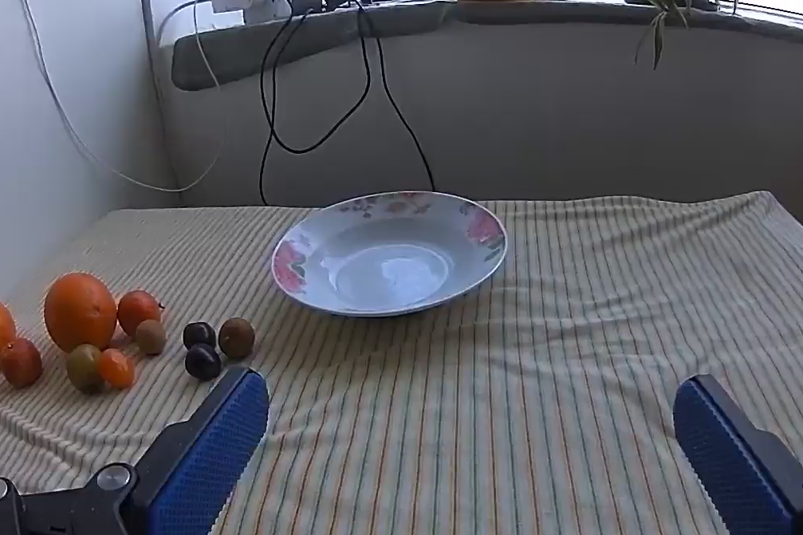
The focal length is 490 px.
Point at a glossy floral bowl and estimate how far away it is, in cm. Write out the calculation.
Position in the image: (386, 252)
Edge pixels: (273, 276), (505, 232)
Span in the image = √((505 − 273)² + (276 − 232)²) = 236 px
Real span ≈ 17.6 cm
Depth = focal length × real span / span in the image = 490 × 17.6 / 236 = 36.5 cm
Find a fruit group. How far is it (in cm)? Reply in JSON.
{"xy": [80, 312], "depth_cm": 27.1}
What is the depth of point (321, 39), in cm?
59.0
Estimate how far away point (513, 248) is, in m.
0.412
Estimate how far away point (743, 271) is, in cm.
35.6
